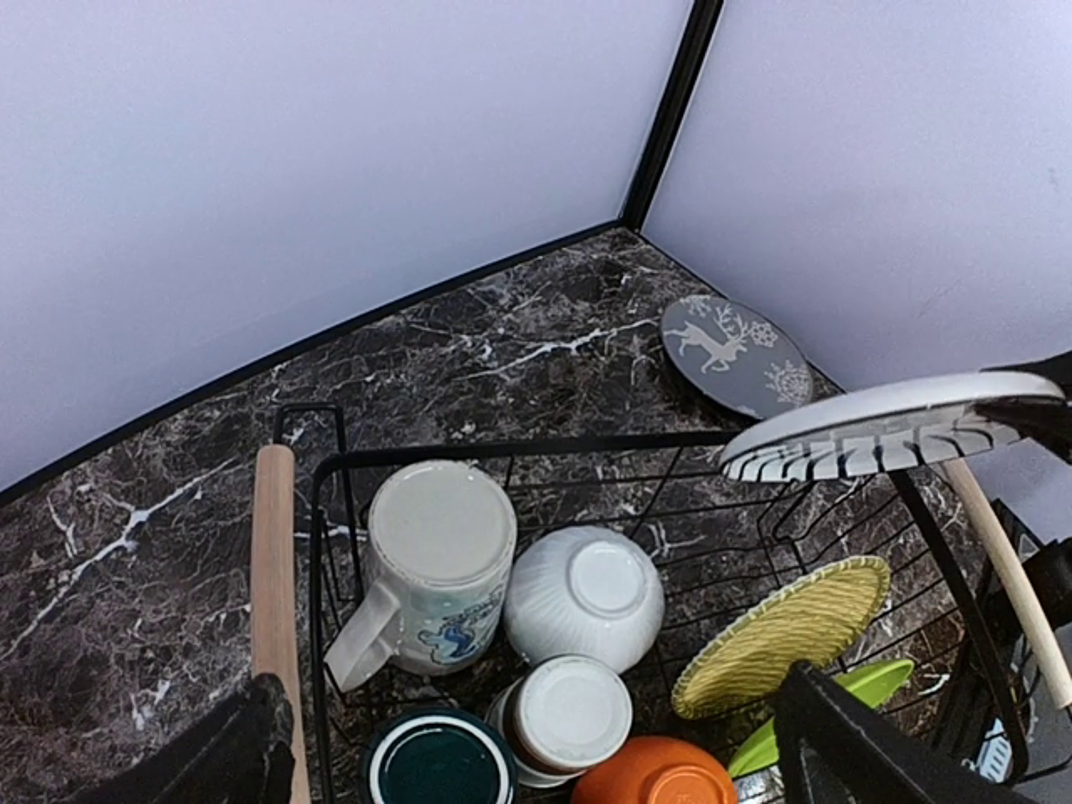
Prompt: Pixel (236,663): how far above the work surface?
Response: about 0.0 centimetres

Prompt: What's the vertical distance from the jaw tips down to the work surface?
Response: about 31.0 centimetres

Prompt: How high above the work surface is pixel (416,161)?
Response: about 15.9 centimetres

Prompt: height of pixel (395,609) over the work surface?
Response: about 12.9 centimetres

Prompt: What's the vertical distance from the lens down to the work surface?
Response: about 41.3 centimetres

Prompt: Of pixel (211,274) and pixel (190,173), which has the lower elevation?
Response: pixel (211,274)

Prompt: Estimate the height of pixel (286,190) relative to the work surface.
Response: about 16.5 centimetres

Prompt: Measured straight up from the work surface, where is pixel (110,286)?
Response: about 13.5 centimetres

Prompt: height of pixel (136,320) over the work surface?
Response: about 9.3 centimetres

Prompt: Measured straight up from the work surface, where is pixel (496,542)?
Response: about 16.3 centimetres

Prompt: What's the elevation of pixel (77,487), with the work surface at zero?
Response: about 0.0 centimetres

